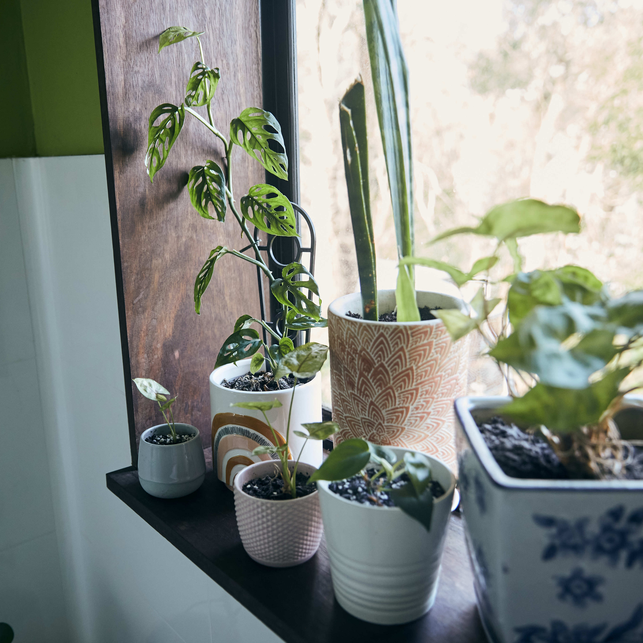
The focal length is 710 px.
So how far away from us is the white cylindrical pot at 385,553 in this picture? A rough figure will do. 55 centimetres
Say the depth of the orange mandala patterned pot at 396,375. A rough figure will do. 64 centimetres
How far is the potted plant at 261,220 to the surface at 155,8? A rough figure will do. 28 centimetres
